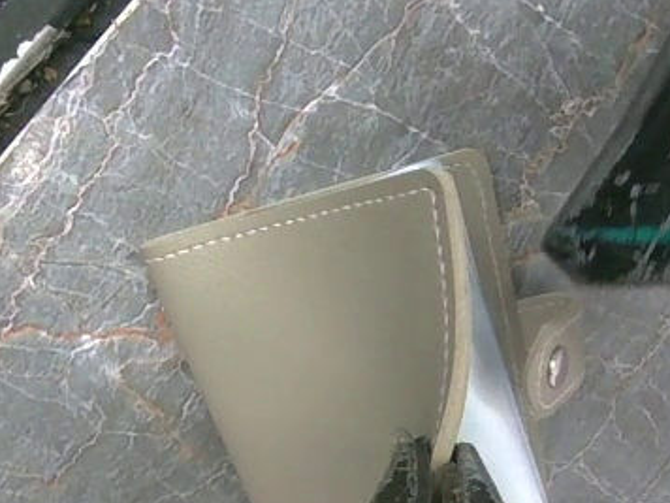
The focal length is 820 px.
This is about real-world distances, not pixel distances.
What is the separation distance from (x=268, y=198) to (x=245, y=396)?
4.5cm

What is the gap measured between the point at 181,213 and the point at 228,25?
41mm

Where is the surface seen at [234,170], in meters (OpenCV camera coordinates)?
(-0.021, -0.017, 0.185)

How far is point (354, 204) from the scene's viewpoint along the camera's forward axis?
6.54 inches

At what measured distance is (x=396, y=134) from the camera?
0.191 m

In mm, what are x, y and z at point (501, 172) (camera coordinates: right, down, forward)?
(42, -19, 200)

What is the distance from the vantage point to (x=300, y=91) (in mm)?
183

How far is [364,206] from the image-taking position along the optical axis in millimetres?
166

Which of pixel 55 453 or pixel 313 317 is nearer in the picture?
pixel 313 317

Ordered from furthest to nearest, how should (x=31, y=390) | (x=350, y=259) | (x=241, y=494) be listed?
(x=241, y=494) → (x=31, y=390) → (x=350, y=259)

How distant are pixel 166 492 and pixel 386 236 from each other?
0.297 feet

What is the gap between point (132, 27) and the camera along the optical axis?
0.172m

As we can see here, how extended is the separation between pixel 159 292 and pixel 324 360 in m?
0.043

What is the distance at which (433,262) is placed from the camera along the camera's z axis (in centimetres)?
15.8

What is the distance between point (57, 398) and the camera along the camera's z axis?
18.9 cm

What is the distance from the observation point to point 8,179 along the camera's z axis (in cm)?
17.4

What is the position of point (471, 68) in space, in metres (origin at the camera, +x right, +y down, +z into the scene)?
(0.032, -0.042, 0.191)

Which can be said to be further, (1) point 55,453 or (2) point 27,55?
(1) point 55,453

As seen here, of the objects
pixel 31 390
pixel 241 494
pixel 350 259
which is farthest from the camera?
pixel 241 494

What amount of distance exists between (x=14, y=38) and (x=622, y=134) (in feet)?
0.380

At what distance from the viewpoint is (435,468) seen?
4.02 inches

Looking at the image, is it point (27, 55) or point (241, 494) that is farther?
point (241, 494)

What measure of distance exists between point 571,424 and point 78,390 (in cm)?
13.3
